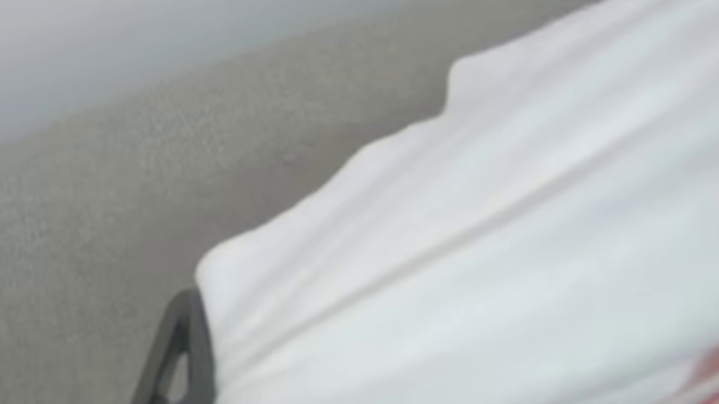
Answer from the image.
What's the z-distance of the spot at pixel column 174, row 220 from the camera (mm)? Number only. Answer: 355
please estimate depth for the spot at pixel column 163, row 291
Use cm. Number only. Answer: 33.5
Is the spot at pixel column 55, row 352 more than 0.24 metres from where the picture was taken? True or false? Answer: True.
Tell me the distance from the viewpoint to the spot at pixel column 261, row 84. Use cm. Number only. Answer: 40.1
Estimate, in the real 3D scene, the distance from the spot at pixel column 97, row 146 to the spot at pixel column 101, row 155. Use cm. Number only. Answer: 0.7
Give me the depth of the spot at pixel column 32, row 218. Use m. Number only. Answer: 0.358
